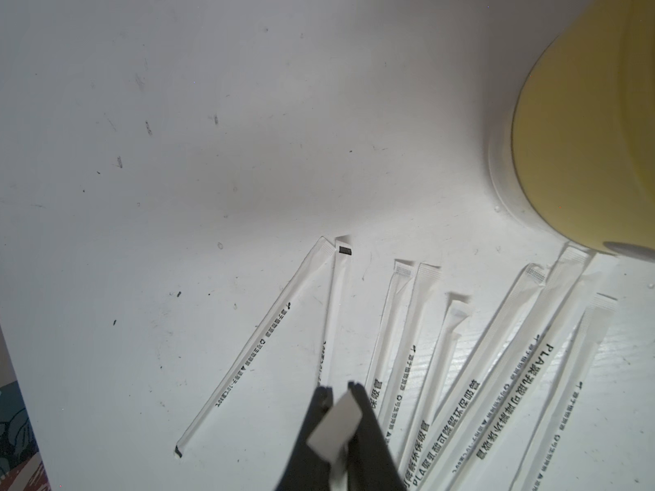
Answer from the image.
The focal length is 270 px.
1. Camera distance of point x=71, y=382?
28.8 cm
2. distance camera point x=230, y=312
23.4 cm
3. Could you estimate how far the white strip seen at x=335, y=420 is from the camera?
7.6 cm
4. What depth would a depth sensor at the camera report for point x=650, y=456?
16.9 cm
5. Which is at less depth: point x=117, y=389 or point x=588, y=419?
point x=588, y=419
